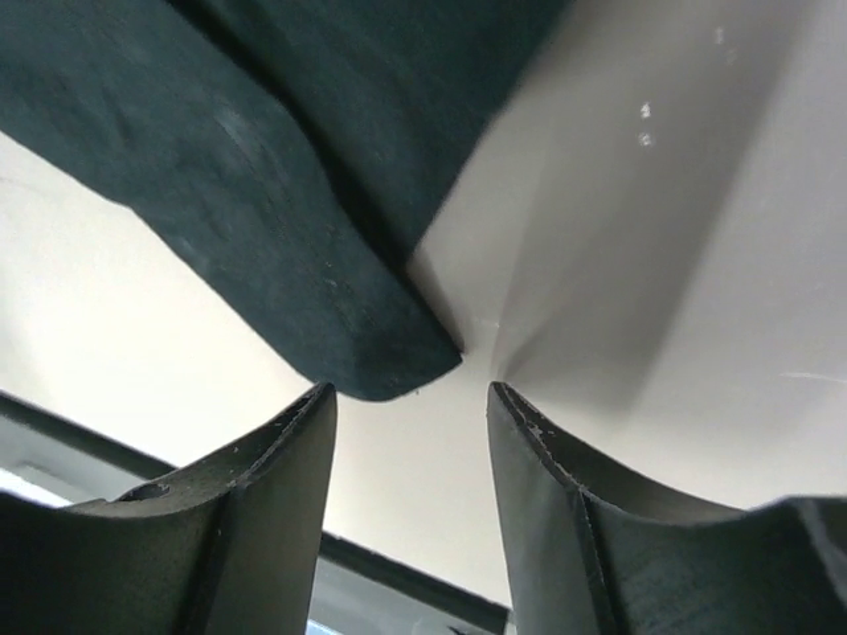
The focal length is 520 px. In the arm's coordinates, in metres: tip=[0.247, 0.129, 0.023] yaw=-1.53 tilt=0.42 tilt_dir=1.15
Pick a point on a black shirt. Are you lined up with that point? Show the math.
Black shirt: at (265, 172)
Where the gripper would land: (420, 373)
Gap right in the image ≈ -0.042 m
Gap up in the image ≈ 0.058 m
Image right, in the arm's axes = (cos(yaw), sin(yaw)) = (cos(-1.53), sin(-1.53)) = (0.041, -0.999)
Image up, in the arm's axes = (-sin(yaw), cos(yaw)) = (0.999, 0.041)
Move = gap right × image right + gap up × image up = -0.042 × (0.041, -0.999) + 0.058 × (0.999, 0.041) = (0.056, 0.044) m
Target = tip + move = (0.247, 0.129) + (0.056, 0.044) = (0.303, 0.173) m
Distance to move = √(0.056² + 0.044²) = 0.071 m
Lined up (within 0.02 m)? 0.071 ≥ 0.02, so no
